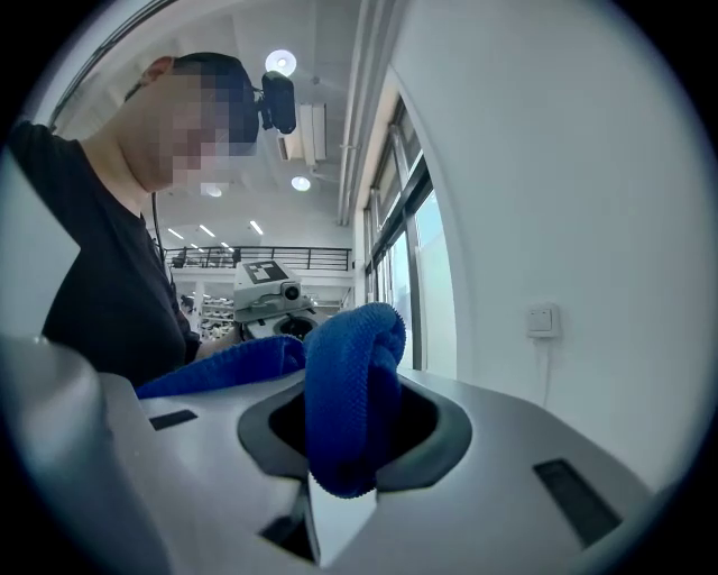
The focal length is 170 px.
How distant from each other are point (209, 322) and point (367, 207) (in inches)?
231.61

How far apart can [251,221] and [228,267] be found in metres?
1.60

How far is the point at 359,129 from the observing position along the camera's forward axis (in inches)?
102.27

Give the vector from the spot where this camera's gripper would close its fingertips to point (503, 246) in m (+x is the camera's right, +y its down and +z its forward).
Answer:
(0.480, -0.167, 0.337)

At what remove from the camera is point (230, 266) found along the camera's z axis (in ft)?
15.15

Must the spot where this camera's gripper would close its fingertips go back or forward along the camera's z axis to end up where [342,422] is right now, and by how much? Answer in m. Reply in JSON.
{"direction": "back", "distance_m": 0.049}

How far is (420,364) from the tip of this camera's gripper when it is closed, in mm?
1634

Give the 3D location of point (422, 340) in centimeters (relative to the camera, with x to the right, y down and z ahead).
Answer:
(61.9, 55.8, 149.2)

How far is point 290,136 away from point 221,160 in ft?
7.15

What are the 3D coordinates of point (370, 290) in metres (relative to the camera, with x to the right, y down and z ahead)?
(0.303, 0.186, 3.637)

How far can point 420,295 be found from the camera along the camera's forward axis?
1.61 metres

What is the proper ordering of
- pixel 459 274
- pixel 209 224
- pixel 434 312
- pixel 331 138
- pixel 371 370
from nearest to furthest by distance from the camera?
pixel 371 370 < pixel 459 274 < pixel 434 312 < pixel 331 138 < pixel 209 224

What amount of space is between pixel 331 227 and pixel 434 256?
164.47 inches

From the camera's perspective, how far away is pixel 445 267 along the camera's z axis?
1.25 metres

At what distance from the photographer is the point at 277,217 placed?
464.9 cm

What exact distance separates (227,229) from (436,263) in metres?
5.75

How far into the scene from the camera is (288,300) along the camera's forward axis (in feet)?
0.63

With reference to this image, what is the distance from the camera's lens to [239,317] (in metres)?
0.17

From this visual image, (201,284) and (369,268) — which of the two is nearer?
(369,268)

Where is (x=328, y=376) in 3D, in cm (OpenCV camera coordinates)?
(-1.2, 3.9, 6.3)

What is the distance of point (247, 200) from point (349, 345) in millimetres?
5884

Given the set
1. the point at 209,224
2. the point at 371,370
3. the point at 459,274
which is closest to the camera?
the point at 371,370

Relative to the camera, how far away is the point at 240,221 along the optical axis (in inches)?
174.18

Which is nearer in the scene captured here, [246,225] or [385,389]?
[385,389]

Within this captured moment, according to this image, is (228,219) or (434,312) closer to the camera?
(434,312)

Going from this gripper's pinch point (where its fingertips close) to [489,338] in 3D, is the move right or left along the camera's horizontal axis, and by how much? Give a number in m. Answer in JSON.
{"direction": "right", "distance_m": 0.462}

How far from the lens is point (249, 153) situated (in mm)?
3208
